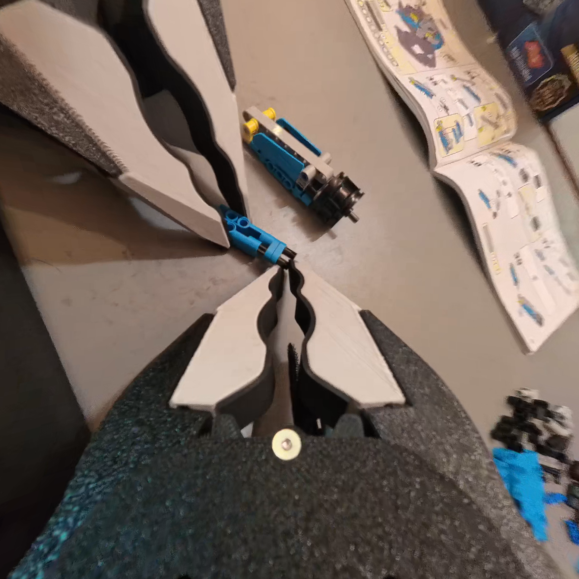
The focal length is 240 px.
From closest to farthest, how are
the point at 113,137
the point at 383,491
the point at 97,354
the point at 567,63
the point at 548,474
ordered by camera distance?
the point at 383,491 → the point at 113,137 → the point at 97,354 → the point at 548,474 → the point at 567,63

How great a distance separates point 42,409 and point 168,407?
0.277ft

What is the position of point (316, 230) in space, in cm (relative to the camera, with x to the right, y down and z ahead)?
(1.9, -4.2, 17.3)

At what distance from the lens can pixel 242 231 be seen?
144 mm

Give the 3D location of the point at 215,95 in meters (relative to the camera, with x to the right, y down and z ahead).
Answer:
(-0.032, -0.085, 0.106)

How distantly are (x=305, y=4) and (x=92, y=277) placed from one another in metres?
0.272

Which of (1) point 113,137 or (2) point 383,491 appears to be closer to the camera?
(2) point 383,491

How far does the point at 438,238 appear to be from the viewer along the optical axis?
0.682 ft

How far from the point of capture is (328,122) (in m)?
0.192

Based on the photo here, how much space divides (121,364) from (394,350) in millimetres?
129

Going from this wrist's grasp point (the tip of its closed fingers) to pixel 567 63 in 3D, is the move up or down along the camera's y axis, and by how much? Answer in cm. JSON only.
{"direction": "up", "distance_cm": 21.9}

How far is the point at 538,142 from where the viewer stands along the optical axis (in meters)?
0.283

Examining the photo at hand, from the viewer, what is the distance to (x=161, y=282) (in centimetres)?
13.6

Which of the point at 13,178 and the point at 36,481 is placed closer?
the point at 36,481

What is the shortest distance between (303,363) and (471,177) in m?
0.241

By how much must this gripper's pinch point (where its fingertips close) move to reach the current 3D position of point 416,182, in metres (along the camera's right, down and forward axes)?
(0.111, -0.077, 0.059)

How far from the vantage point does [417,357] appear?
76mm

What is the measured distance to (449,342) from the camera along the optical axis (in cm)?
19.2

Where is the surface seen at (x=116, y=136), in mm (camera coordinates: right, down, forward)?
(-60, -53, 84)

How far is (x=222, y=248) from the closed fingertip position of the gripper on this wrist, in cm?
4.2

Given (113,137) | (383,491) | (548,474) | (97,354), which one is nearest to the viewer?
(383,491)

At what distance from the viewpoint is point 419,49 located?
235 mm

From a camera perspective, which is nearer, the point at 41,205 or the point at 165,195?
the point at 165,195

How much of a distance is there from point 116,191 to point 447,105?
273 millimetres

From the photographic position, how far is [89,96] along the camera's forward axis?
7.6cm

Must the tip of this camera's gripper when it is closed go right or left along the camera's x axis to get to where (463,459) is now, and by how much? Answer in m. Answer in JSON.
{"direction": "right", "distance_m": 0.038}

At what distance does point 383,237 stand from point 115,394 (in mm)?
198
